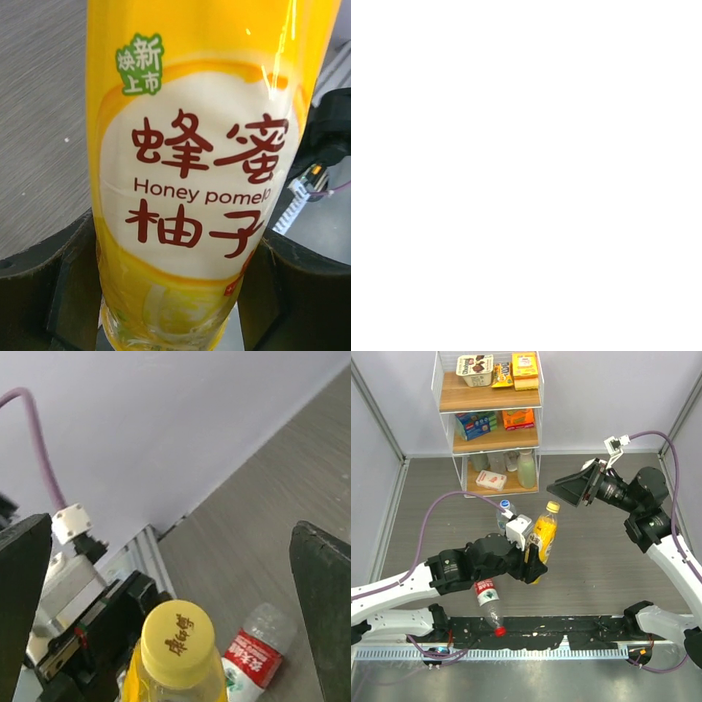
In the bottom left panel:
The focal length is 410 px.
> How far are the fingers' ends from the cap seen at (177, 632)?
about 45 mm
